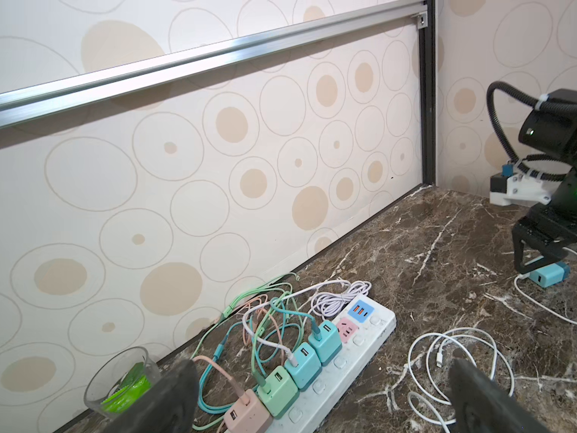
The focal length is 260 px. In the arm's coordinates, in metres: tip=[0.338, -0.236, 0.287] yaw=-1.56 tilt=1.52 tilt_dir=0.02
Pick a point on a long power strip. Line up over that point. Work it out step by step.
Long power strip: pixel (318, 399)
Spot straight below the gripper: below the image
Error right in the image ~ -0.067 m
Error up in the image ~ 0.126 m
Image right, in the arm's axes = (cos(yaw), sin(yaw)) = (cos(-1.56), sin(-1.56)) = (0.011, -1.000)
Image up, in the arm's axes = (-sin(yaw), cos(yaw)) = (1.000, 0.011)
Move = error right * image right + error up * image up = -0.067 * (0.011, -1.000) + 0.126 * (1.000, 0.011) = (0.125, 0.068) m
New position = tip + move = (0.338, -0.236) + (0.125, 0.068) = (0.463, -0.168) m
Distance to move = sqrt(0.125**2 + 0.068**2) = 0.142 m
Lined up before the move (within 0.02 m)? 0.142 >= 0.02, so no
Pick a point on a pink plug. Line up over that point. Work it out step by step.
Pink plug: pixel (245, 418)
Spot straight below the gripper: below the image
Error right in the image ~ -0.142 m
Error up in the image ~ 0.094 m
Image right, in the arm's axes = (cos(yaw), sin(yaw)) = (cos(-1.56), sin(-1.56)) = (0.011, -1.000)
Image up, in the arm's axes = (-sin(yaw), cos(yaw)) = (1.000, 0.011)
Move = error right * image right + error up * image up = -0.142 * (0.011, -1.000) + 0.094 * (1.000, 0.011) = (0.092, 0.143) m
New position = tip + move = (0.338, -0.236) + (0.092, 0.143) = (0.430, -0.093) m
Distance to move = sqrt(0.092**2 + 0.143**2) = 0.170 m
Lined up before the move (within 0.02 m)? 0.170 >= 0.02, so no
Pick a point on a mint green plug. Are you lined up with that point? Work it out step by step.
Mint green plug: pixel (279, 388)
Spot straight below the gripper: below the image
Error right in the image ~ -0.106 m
Error up in the image ~ 0.120 m
Image right, in the arm's axes = (cos(yaw), sin(yaw)) = (cos(-1.56), sin(-1.56)) = (0.011, -1.000)
Image up, in the arm's axes = (-sin(yaw), cos(yaw)) = (1.000, 0.011)
Move = error right * image right + error up * image up = -0.106 * (0.011, -1.000) + 0.120 * (1.000, 0.011) = (0.119, 0.107) m
New position = tip + move = (0.338, -0.236) + (0.119, 0.107) = (0.457, -0.129) m
Distance to move = sqrt(0.119**2 + 0.107**2) = 0.160 m
Lined up (within 0.02 m)? 0.160 >= 0.02, so no
